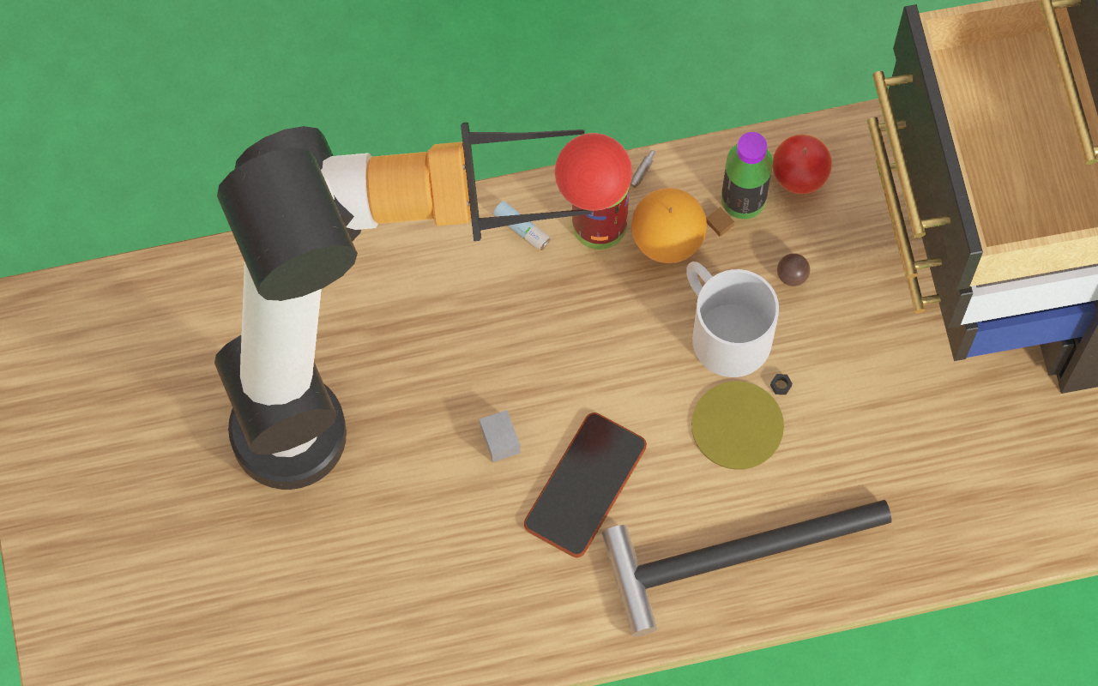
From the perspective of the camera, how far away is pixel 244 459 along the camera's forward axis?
2.710 meters

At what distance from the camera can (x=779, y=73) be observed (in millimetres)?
3744

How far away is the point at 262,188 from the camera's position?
2247mm

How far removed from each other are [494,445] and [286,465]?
0.211 m

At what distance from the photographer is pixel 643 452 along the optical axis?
2.742 meters

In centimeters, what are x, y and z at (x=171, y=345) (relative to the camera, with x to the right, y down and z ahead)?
(-39.3, 0.2, 279.0)

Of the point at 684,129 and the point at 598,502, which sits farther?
the point at 684,129

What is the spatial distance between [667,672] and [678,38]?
0.912 metres

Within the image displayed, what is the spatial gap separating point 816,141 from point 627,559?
1.618 feet

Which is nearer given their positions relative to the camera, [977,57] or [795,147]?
[977,57]

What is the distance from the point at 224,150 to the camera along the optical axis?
3705mm

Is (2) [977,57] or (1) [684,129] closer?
(2) [977,57]

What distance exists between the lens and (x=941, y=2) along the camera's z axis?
12.410 feet

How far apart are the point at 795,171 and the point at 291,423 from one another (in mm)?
610

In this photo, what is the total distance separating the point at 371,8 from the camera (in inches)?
148.88

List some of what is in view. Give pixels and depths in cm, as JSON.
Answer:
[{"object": "bottle", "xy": [747, 177], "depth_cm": 274.4}, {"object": "mug", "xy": [733, 320], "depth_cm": 279.4}]

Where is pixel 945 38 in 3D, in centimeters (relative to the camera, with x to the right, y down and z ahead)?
(37.5, -28.8, 252.7)

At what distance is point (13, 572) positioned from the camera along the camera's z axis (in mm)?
2705
